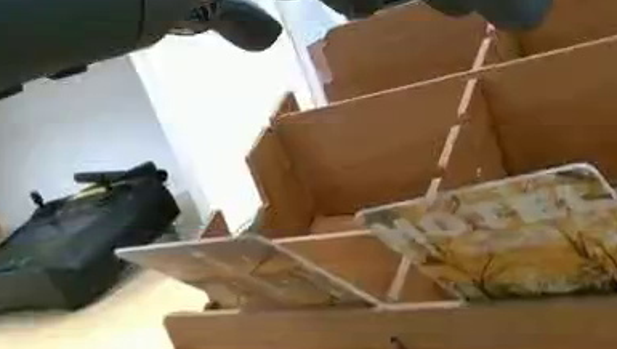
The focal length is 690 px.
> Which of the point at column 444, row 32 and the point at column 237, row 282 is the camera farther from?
I think the point at column 444, row 32.
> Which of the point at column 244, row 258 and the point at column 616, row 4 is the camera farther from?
I think the point at column 616, row 4.
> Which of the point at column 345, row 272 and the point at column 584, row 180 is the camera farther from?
I think the point at column 345, row 272.
